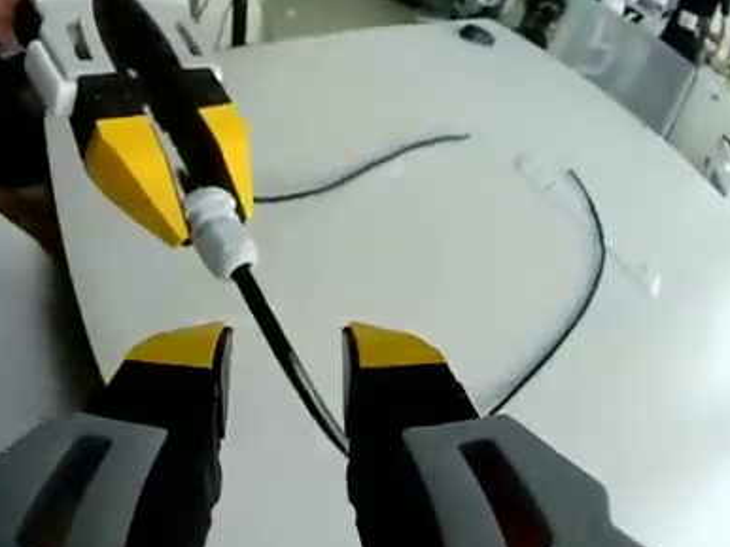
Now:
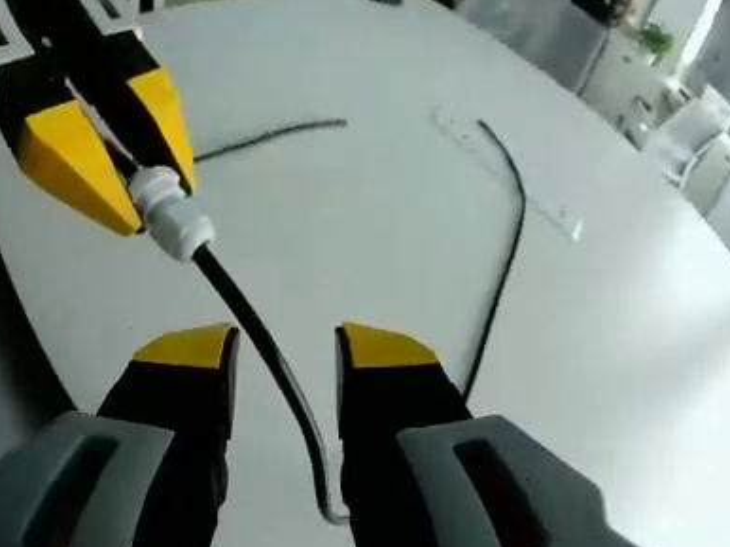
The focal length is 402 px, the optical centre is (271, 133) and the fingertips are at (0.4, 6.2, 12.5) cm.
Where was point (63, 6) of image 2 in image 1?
[149, 38]
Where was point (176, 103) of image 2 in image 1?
[244, 135]
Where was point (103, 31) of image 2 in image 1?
[183, 64]
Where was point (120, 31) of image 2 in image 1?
[199, 67]
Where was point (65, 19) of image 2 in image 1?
[149, 50]
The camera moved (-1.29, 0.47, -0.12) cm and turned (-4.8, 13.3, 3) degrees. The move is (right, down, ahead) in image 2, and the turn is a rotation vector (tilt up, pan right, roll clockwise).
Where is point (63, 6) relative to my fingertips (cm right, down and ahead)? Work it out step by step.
In image 1: (149, 38)
Lens distortion: too large to triangulate
Estimated depth ≈ 14.9 cm
Right of the camera ≈ -8.9 cm
Down from the camera ≈ -5.4 cm
From the fingertips = (right, down, depth) - fingertips = (-8.9, -5.4, 14.9) - (0.4, 6.2, 12.5) = (-9.3, -11.6, 2.4) cm
Would the fingertips close on that exact spot? no
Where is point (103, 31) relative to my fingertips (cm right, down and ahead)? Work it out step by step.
In image 1: (183, 64)
Lens distortion: too large to triangulate
Estimated depth ≈ 14.9 cm
Right of the camera ≈ -6.8 cm
Down from the camera ≈ -4.2 cm
From the fingertips = (right, down, depth) - fingertips = (-6.8, -4.2, 14.9) - (0.4, 6.2, 12.5) = (-7.2, -10.4, 2.4) cm
Would the fingertips close on that exact spot? no
